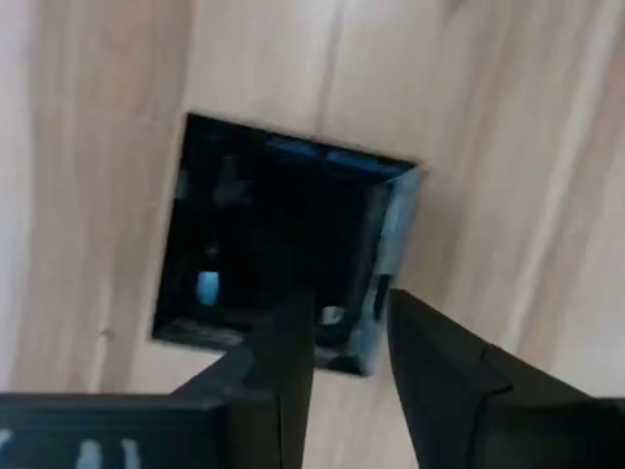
gripper-frame up/down to the small square black plate located at (x=276, y=248): Up 10 millimetres.
forward distance from the fingertips along the tool axis to the small square black plate located at (x=276, y=248): 20 millimetres.
end effector lateral offset to the small square black plate located at (x=276, y=248): Left 22 millimetres.
